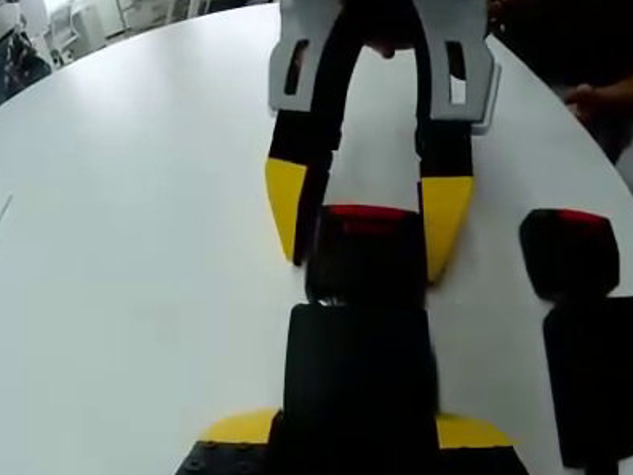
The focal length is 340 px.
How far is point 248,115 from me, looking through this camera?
About 25.0 cm.
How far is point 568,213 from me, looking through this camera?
About 13.5 cm.
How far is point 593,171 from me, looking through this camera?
About 19.3 cm.
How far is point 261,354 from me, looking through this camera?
About 14.0 cm.
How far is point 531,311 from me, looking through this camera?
About 13.8 cm.
